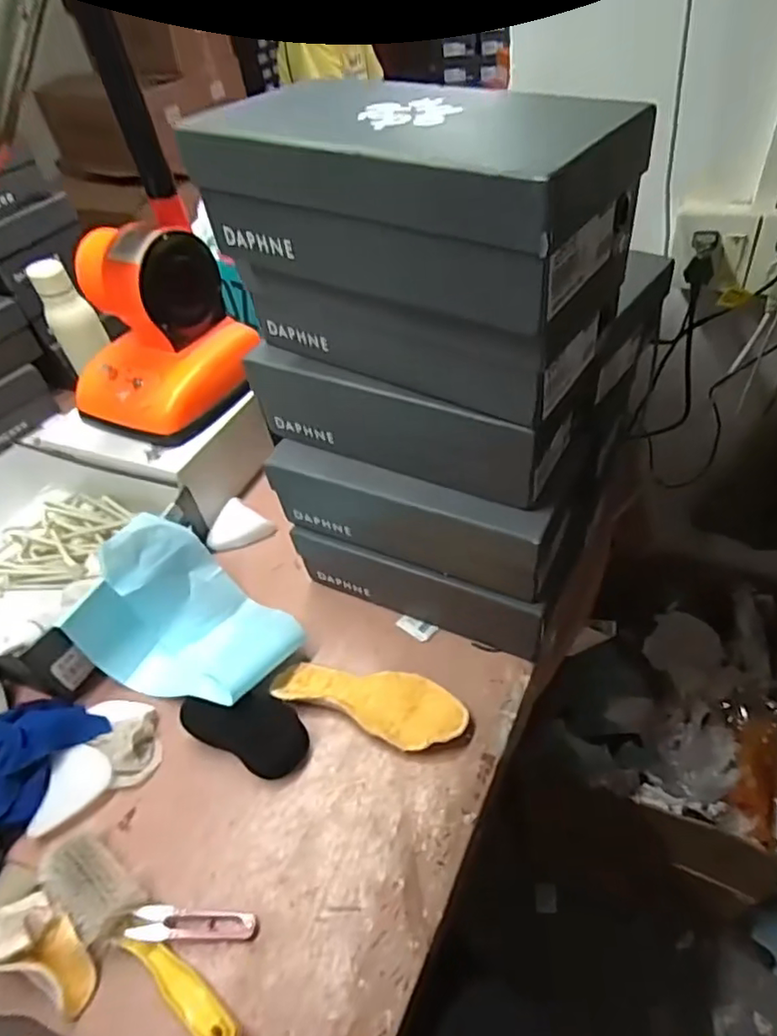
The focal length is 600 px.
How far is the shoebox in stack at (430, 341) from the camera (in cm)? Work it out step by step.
Opposite edges: (244, 280), (621, 277)
True span ≈ 32.9 cm
Span in the image = sqrt((621 - 244)^2 + (280 - 277)^2) = 377 px
Distance = focal length * true span / span in the image = 600 * 32.9 / 377 = 52.4 cm
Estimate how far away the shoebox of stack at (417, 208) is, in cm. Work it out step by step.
Opposite edges: (177, 130), (647, 169)
True span ≈ 34.7 cm
Span in the image = sqrt((647 - 177)^2 + (169 - 130)^2) = 472 px
Distance = focal length * true span / span in the image = 600 * 34.7 / 472 = 44.1 cm
